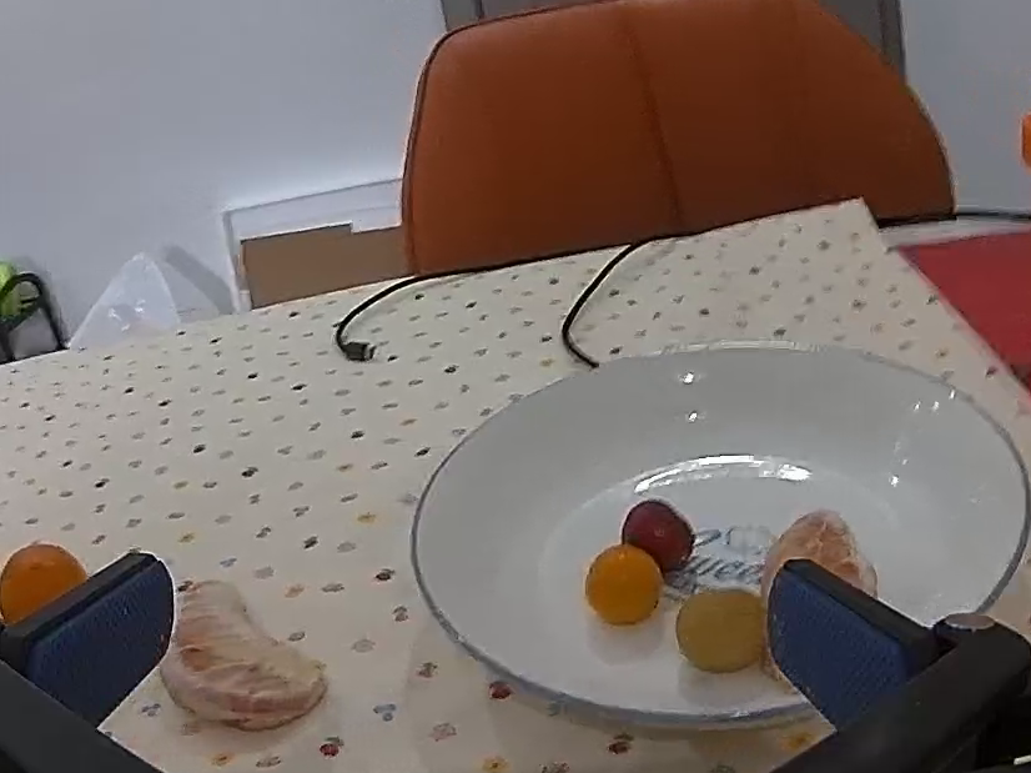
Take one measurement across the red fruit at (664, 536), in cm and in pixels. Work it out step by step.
True span ~ 2.6 cm
Edges: (628, 510), (690, 556)
Span in pixels = sqrt((690 - 628)**2 + (556 - 510)**2) = 77 px
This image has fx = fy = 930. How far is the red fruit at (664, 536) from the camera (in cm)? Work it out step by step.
Depth = focal length * true span / span in pixels = 930 * 2.6 / 77 = 31.4 cm
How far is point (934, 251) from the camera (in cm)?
52.0
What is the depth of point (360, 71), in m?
1.730
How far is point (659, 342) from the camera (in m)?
0.473
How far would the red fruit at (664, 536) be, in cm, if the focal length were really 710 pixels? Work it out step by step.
Depth = focal length * true span / span in pixels = 710 * 2.6 / 77 = 24.0 cm
